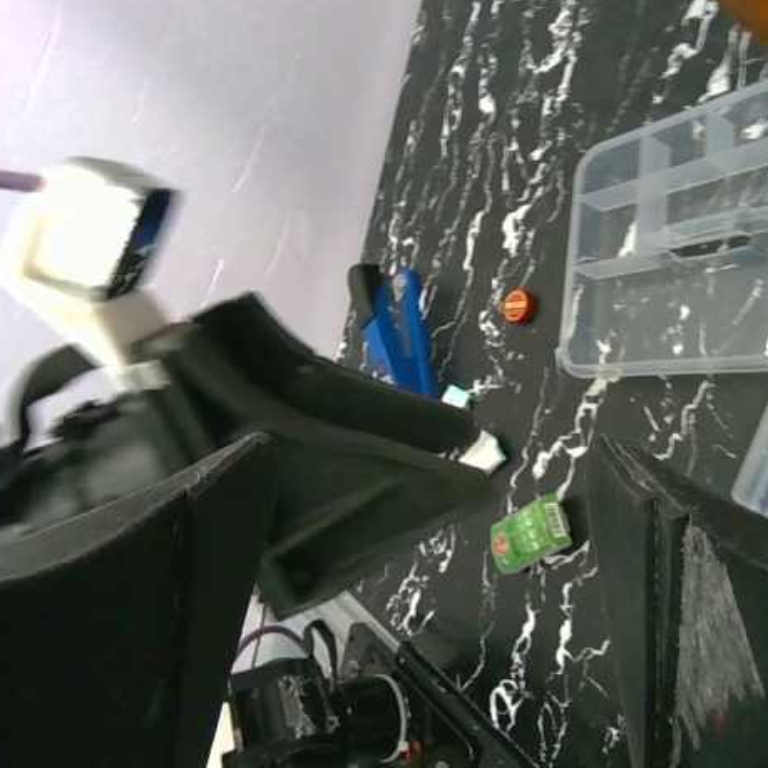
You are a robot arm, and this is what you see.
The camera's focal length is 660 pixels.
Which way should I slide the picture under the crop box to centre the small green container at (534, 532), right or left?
left

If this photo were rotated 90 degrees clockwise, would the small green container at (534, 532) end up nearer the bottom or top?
bottom

